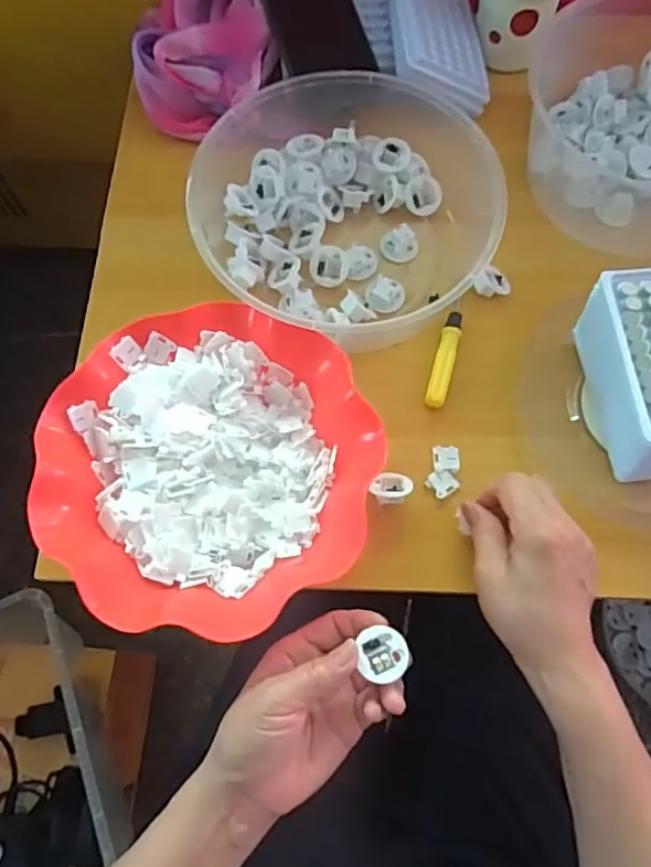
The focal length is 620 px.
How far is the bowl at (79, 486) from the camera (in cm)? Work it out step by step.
Edge pixels: (33, 468), (382, 466)
Real span ≈ 24.3 cm
Apparent span = √((382 − 33)² + (468 − 466)²) = 349 px
Distance = focal length × real span ÷ apparent span = 620 × 24.3 ÷ 349 = 43.2 cm
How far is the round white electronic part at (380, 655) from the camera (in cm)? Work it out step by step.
Edge pixels: (383, 625), (383, 685)
Real span ≈ 3.7 cm
Apparent span = 685 − 625 = 60 px
Distance = focal length × real span ÷ apparent span = 620 × 3.7 ÷ 60 = 38.2 cm
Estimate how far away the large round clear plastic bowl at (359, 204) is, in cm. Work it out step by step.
Edge pixels: (184, 212), (507, 212)
Real span ≈ 26.2 cm
Apparent span = 507 − 184 = 323 px
Distance = focal length × real span ÷ apparent span = 620 × 26.2 ÷ 323 = 50.3 cm
